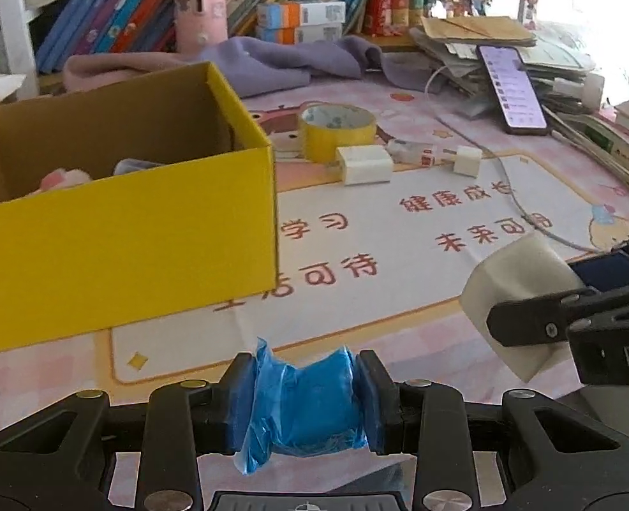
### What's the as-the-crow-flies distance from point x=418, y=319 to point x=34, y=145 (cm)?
about 38.3 centimetres

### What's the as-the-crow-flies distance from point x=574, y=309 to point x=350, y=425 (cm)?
about 8.1 centimetres

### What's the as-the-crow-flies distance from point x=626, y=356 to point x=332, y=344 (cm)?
about 21.6 centimetres

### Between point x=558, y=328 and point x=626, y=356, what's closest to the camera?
point x=626, y=356

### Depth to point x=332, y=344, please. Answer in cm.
about 30.9 centimetres

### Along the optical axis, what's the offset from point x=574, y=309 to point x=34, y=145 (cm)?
about 25.9 centimetres

